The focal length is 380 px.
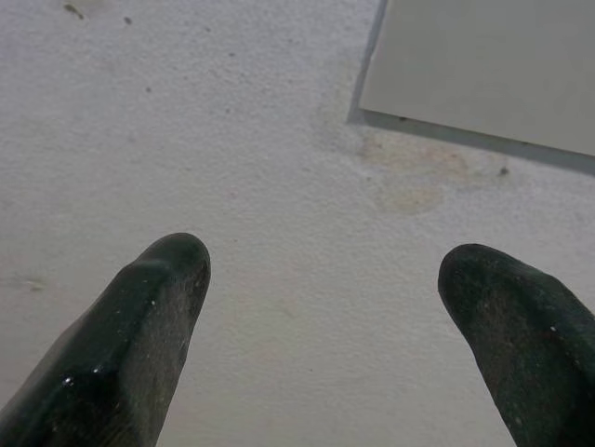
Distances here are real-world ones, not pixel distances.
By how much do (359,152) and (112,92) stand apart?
13.1cm

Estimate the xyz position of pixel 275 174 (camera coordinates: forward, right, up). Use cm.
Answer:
(21.3, -1.5, 2.7)

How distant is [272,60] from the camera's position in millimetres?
187

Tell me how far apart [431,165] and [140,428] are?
185 mm

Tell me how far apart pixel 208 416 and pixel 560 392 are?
0.299m

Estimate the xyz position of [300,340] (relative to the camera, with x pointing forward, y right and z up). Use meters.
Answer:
(0.262, -0.001, -0.082)

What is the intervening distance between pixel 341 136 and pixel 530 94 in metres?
0.092

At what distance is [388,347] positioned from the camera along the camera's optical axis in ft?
0.862

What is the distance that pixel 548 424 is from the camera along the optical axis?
0.065 metres

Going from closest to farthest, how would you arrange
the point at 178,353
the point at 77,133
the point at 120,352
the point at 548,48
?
the point at 120,352 < the point at 178,353 < the point at 548,48 < the point at 77,133

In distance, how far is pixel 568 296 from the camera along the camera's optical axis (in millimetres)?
71

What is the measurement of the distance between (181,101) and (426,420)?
0.289 metres

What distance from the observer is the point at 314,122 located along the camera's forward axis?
0.653 ft

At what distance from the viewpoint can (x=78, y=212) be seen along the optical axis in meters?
0.219

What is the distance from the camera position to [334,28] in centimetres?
17.9

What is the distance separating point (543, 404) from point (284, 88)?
16.9cm

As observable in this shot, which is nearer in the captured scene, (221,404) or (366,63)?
(366,63)

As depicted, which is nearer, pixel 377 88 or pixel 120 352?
pixel 120 352

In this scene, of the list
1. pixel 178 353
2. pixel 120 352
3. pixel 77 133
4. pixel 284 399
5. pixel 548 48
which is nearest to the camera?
pixel 120 352

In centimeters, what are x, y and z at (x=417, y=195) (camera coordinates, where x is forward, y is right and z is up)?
(21.4, 6.6, 1.6)

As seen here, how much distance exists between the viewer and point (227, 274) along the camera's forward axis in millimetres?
241

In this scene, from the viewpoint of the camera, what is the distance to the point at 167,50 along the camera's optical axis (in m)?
0.185
